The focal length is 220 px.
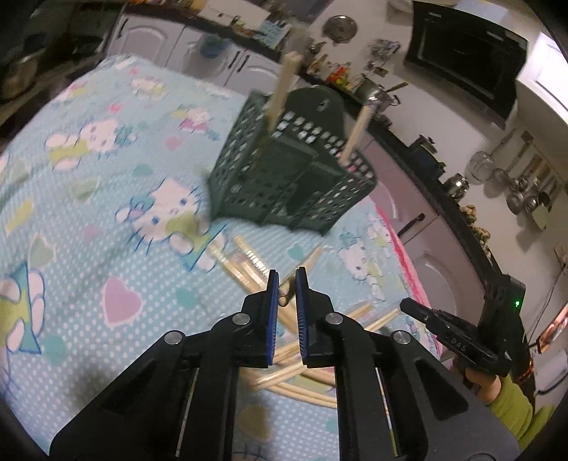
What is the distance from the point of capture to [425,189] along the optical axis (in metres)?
0.556

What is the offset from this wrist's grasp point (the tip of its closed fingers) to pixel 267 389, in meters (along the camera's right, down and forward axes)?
(-0.012, 0.090, 0.003)

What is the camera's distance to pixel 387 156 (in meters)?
0.689

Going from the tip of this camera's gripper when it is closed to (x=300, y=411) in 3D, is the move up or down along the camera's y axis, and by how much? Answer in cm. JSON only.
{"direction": "down", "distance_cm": 11.8}

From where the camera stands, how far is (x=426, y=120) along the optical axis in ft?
3.398

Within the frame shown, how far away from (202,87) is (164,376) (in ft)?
1.959

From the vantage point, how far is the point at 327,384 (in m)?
0.161

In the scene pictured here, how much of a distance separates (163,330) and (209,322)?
3.7 centimetres

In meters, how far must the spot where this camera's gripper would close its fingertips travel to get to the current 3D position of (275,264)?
0.098

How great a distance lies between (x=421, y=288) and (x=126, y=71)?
85.9 centimetres

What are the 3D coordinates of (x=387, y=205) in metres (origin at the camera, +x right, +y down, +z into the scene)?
(0.346, -0.070, 0.675)

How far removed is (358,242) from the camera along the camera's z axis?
0.367m

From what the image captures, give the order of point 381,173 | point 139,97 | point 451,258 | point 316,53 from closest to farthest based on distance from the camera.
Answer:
point 139,97, point 451,258, point 381,173, point 316,53

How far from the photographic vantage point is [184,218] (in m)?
0.196

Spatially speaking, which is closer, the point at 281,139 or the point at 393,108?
the point at 281,139

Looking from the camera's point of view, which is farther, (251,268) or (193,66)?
(193,66)

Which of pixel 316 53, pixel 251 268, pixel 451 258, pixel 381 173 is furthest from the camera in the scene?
pixel 316 53

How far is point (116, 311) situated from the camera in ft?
0.358

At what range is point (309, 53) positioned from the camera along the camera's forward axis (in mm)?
1408

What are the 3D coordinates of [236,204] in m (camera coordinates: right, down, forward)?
(-0.049, -0.022, 0.222)

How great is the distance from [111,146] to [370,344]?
296mm

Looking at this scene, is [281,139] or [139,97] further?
[139,97]

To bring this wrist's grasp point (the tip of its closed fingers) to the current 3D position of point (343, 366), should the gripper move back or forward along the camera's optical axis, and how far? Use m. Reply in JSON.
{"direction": "back", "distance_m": 0.076}

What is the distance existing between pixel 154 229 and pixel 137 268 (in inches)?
1.66

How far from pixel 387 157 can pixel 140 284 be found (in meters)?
0.785

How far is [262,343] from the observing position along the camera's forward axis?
0.227ft

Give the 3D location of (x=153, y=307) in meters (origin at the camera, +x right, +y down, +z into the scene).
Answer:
(-0.094, 0.058, 0.129)
